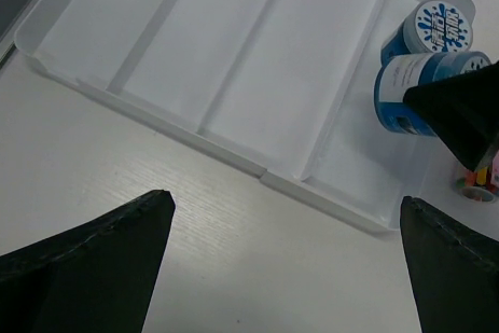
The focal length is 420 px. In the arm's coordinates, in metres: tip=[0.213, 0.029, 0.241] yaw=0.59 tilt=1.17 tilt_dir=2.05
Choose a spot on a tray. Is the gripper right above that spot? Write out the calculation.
Tray: pixel (227, 19)
Where the gripper would land: (223, 243)
Gap right in the image ≈ -0.009 m
Gap up in the image ≈ 0.214 m
Image right, in the arm's axes = (cos(yaw), sin(yaw)) = (cos(0.59), sin(0.59)) = (0.831, 0.556)
Image up, in the arm's axes = (-sin(yaw), cos(yaw)) = (-0.556, 0.831)
Move = gap right * image right + gap up * image up = -0.009 * (0.831, 0.556) + 0.214 * (-0.556, 0.831) = (-0.126, 0.173) m
Goal = tip + move = (0.213, 0.029) + (-0.126, 0.173) = (0.087, 0.202) m
Length of the move = sqrt((-0.126)^2 + 0.173^2) = 0.214 m
Lined up (within 0.02 m)? 0.214 >= 0.02, so no
